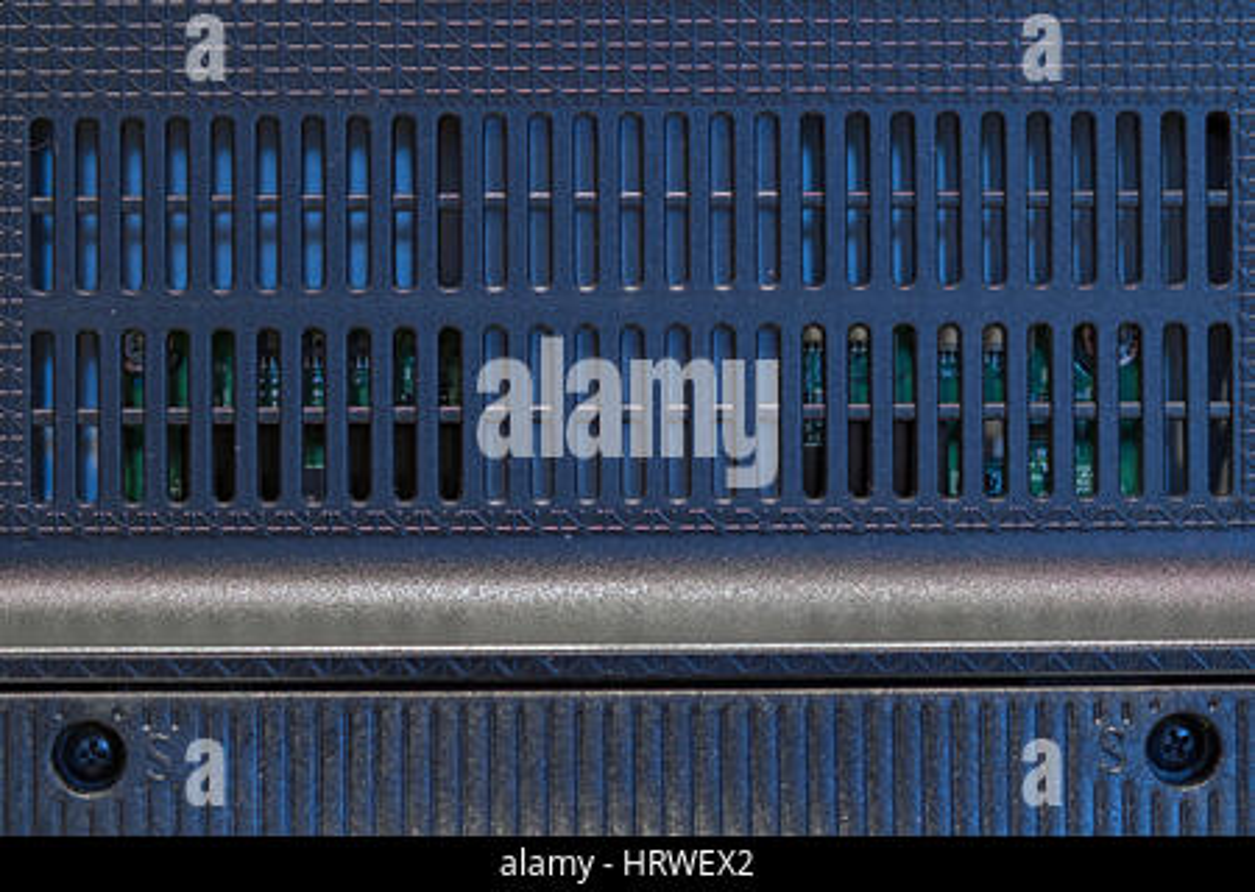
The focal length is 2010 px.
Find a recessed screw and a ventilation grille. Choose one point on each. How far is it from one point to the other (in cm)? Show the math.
Recessed screw: at (1183, 748), depth: about 22.4 cm
Ventilation grille: at (637, 257), depth: about 22.4 cm
Offset in the image plane: about 8.2 cm
Depth offset = 22.4 - 22.4 = 0.0 cm
Total distance = sqrt(offset in the image plane^2 + depth offset^2) = sqrt(8.2^2 + 0.0^2) = 8.2 cm
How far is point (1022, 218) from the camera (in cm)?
22.4
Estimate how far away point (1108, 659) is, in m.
0.222
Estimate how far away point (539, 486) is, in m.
0.224
